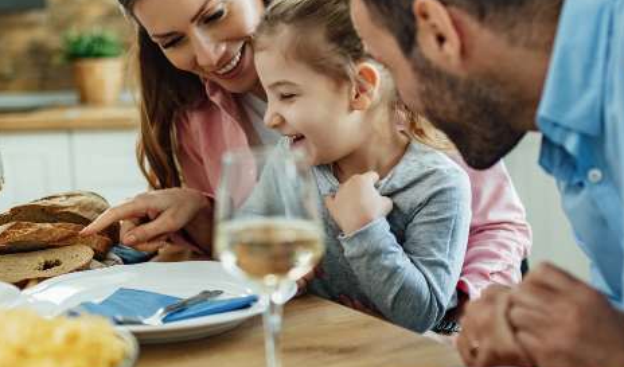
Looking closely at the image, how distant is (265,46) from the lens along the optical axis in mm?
1766

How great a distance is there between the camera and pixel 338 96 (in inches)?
69.6

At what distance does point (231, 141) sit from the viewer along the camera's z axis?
2219mm

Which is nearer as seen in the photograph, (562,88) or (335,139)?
(562,88)

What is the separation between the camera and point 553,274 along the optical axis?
109 cm

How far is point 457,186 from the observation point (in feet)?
5.61

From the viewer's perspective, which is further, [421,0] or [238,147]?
[238,147]

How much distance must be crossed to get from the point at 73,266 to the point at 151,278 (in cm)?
16

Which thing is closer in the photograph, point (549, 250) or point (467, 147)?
point (467, 147)

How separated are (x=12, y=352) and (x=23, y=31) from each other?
11.9 feet

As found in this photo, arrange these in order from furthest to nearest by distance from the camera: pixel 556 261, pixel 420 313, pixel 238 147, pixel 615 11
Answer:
pixel 556 261, pixel 238 147, pixel 420 313, pixel 615 11

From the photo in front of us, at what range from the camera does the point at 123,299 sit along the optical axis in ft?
4.28

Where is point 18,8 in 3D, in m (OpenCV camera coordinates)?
(-1.18, -0.70, 4.07)

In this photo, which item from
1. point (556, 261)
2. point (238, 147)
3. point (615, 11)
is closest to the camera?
point (615, 11)

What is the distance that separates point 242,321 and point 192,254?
1.69 feet

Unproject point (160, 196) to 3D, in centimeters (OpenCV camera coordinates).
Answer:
(-28, 2, 185)

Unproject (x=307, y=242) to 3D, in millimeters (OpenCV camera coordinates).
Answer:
(-4, 52, 890)

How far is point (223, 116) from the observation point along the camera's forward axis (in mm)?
2252

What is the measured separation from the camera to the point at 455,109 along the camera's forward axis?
1.26 m

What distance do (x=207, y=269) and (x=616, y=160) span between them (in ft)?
2.19

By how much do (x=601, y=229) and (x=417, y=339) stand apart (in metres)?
0.26

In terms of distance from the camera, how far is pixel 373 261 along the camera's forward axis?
1.53 meters

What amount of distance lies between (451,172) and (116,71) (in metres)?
2.59
